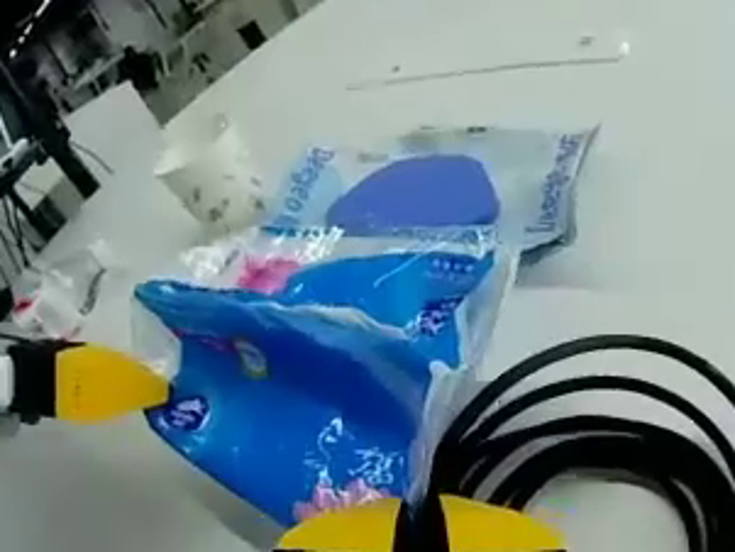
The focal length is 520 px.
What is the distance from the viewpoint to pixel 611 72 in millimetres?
330

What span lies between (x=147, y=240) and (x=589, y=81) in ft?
1.400

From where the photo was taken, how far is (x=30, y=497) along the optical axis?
28.9 cm

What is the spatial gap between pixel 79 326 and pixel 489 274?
413 mm

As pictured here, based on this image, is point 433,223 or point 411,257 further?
point 433,223

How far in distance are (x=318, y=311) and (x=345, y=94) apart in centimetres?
41.6

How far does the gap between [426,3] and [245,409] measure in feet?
2.191

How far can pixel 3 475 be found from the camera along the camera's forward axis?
32.5 cm

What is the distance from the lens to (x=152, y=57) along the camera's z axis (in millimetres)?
4602

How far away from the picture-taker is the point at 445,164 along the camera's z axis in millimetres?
308

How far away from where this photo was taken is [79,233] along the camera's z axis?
0.649 metres

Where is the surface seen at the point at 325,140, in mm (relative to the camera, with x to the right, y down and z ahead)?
(-38, -121, 452)

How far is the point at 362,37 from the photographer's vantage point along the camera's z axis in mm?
661

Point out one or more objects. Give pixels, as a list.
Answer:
- coiled black cable [638,479]

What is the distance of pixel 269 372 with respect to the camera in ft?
0.560

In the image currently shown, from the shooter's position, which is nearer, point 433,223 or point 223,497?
point 223,497

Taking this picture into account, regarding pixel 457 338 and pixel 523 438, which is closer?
pixel 457 338

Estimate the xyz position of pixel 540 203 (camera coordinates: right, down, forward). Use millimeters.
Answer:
(86, -36, 244)
